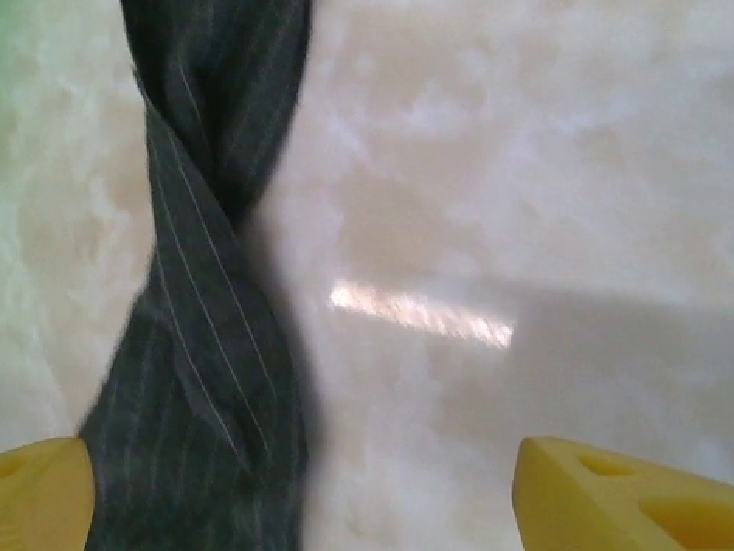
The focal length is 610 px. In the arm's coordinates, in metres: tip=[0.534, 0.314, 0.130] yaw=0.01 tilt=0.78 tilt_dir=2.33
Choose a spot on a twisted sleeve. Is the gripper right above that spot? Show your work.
Twisted sleeve: at (213, 326)
Spot straight below the gripper: (507, 382)
Gap right in the image ≈ -0.100 m
Gap up in the image ≈ 0.015 m
Image right, in the arm's axes = (cos(yaw), sin(yaw)) = (cos(0.01), sin(0.01)) = (1.000, 0.010)
Image up, in the arm's axes = (-sin(yaw), cos(yaw)) = (-0.010, 1.000)
Move = gap right · image right + gap up · image up = -0.100 · (1.000, 0.010) + 0.015 · (-0.010, 1.000) = (-0.100, 0.014) m
Goal = tip + move = (0.534, 0.314) + (-0.100, 0.014) = (0.434, 0.328) m
Length of the move = √((-0.100)² + 0.014²) = 0.101 m
Lined up (within 0.02 m)? 0.101 ≥ 0.02, so no
